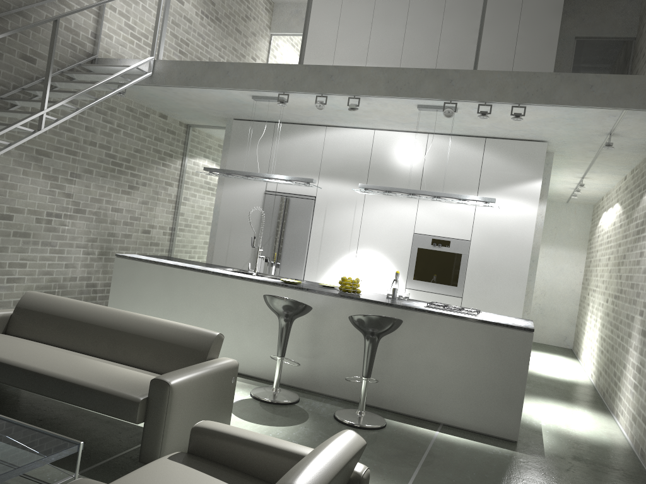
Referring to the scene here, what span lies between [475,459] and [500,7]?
7.28 metres

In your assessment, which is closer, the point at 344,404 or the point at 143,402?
the point at 143,402

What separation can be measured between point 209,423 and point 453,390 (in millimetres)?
2899

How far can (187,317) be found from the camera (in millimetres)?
5868

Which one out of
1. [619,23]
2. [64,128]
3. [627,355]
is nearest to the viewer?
[627,355]

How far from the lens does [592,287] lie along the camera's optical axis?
9.73m

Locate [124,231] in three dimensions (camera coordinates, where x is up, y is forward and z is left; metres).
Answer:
(0.15, 7.94, 2.82)

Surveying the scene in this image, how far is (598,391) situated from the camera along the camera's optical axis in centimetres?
742

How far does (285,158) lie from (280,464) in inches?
224

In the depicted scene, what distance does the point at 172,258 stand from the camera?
686cm

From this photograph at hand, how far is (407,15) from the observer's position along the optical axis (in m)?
9.36

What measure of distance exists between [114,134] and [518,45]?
620 centimetres

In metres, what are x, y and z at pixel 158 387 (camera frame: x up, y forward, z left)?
(-0.84, 3.20, 0.94)

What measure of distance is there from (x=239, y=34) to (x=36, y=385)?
8.09 meters

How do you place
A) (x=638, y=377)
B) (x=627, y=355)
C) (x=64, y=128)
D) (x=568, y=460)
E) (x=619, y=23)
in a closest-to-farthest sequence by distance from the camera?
1. (x=568, y=460)
2. (x=638, y=377)
3. (x=627, y=355)
4. (x=64, y=128)
5. (x=619, y=23)

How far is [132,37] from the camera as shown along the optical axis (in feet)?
24.8

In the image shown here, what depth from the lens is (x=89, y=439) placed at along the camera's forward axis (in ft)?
11.6

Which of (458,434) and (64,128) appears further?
(64,128)

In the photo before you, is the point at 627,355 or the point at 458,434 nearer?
the point at 458,434

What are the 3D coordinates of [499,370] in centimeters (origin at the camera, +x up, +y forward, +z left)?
(-111, 480, -151)

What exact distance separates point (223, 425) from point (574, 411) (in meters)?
4.94

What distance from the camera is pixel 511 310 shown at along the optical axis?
259 inches

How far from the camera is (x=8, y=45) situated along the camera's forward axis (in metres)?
5.86
